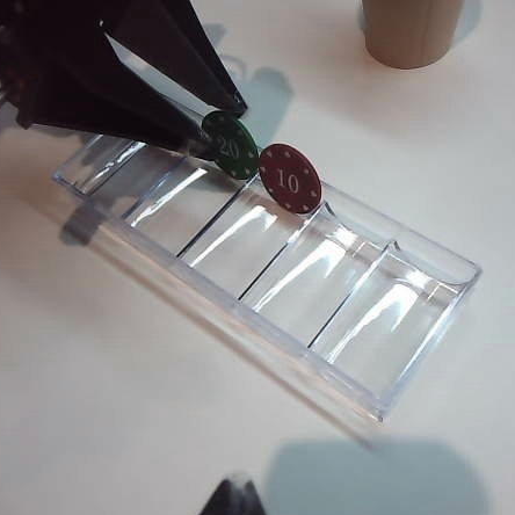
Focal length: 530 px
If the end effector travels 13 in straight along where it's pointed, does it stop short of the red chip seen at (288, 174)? no
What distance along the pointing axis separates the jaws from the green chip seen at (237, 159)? 8.0 in along the approach axis.
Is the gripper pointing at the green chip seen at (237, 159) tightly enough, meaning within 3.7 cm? yes
